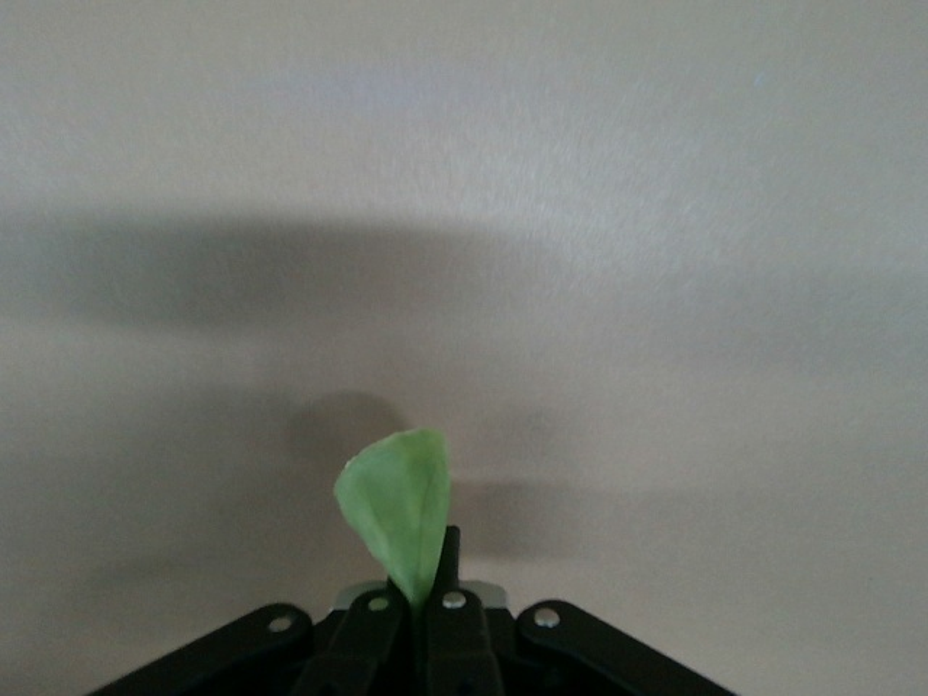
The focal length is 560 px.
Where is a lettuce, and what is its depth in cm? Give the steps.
Location: (395, 511)
Endpoints: (367, 547), (450, 484)
Size in the image = sqrt((450 - 367)^2 + (547 - 484)^2) = 104 px
Actual size ≈ 2.5 cm
Depth = focal length * actual size / size in the image = 560 * 2.5 / 104 = 13.5 cm
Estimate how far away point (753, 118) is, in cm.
15.8
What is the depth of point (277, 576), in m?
0.177
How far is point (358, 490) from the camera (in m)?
0.134
